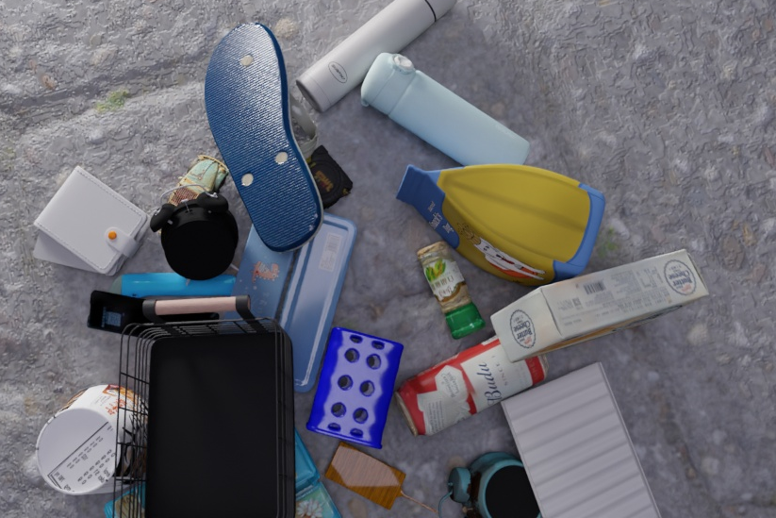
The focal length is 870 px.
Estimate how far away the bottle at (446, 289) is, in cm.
100.2
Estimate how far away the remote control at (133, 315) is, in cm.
99.6
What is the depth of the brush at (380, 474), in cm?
97.4
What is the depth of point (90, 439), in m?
0.869
